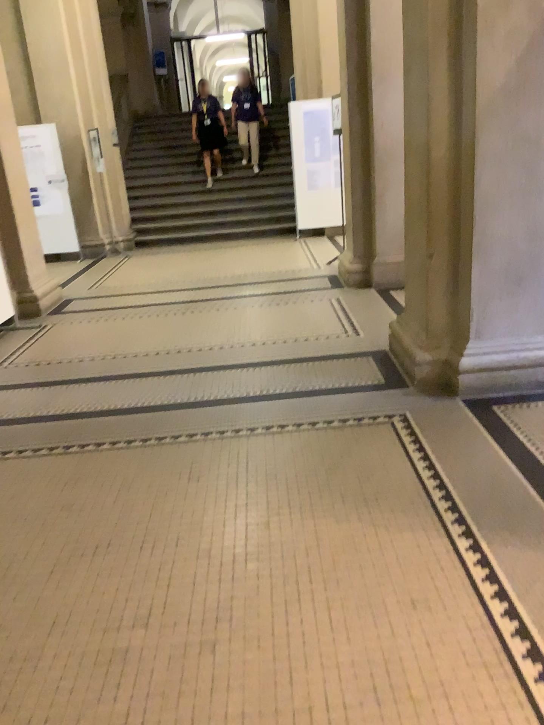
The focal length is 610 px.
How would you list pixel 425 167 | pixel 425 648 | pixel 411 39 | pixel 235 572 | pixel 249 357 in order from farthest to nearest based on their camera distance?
1. pixel 249 357
2. pixel 425 167
3. pixel 411 39
4. pixel 235 572
5. pixel 425 648

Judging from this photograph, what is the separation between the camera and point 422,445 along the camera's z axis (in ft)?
9.28

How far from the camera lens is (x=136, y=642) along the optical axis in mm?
1833

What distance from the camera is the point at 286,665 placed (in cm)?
170

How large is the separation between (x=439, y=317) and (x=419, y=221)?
0.58 m

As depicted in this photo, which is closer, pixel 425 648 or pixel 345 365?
pixel 425 648

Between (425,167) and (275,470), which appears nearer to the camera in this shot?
(275,470)

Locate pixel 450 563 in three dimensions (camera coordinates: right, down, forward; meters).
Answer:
(0.60, 0.70, 2.03)

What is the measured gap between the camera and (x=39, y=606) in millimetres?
2025

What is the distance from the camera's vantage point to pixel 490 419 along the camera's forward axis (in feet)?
9.96

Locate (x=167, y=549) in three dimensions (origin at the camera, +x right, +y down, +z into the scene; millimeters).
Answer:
(-385, 724, 2252)

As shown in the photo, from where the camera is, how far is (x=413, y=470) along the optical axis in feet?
8.59

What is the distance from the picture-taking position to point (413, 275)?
376cm

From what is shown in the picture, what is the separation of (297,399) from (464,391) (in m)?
0.93

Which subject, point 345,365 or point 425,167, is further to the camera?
point 345,365

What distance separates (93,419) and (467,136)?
251cm

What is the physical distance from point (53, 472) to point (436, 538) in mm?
1784

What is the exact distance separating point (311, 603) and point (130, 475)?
1202 mm

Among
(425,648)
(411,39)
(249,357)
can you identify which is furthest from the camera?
(249,357)

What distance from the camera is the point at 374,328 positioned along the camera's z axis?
464 centimetres

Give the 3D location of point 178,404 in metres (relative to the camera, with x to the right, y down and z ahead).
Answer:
(-0.53, 0.29, 3.51)

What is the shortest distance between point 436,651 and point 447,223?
7.44 feet

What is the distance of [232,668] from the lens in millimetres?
1711
